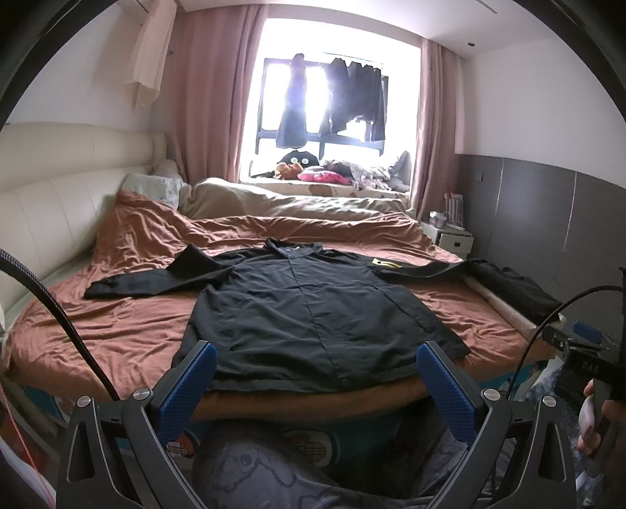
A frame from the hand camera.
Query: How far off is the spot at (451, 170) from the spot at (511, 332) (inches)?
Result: ~75.7 in
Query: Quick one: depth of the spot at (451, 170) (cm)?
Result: ~185.5 cm
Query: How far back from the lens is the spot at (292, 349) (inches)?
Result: ~16.1 in
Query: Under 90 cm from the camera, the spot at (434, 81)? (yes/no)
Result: no
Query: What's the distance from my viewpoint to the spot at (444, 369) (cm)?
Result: ~8.8 cm
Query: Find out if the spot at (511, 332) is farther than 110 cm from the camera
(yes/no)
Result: no
